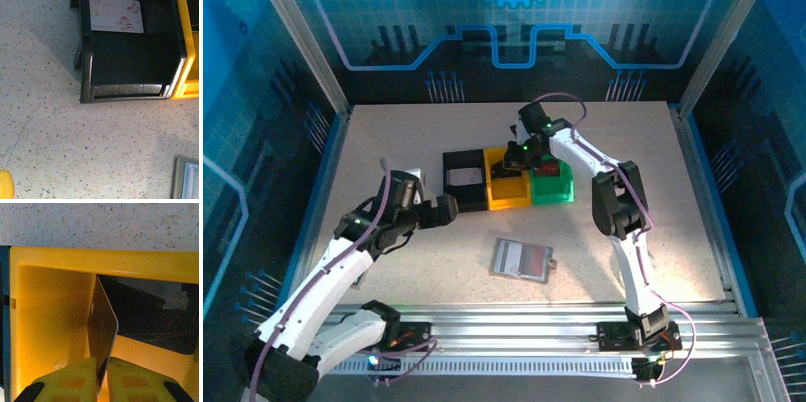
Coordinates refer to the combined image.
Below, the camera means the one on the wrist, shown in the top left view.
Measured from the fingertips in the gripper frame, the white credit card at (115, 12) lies 0.4 cm left, 5.5 cm up and 26.7 cm forward.
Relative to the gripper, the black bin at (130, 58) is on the right.
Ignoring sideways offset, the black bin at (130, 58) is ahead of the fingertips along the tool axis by 23.3 cm.
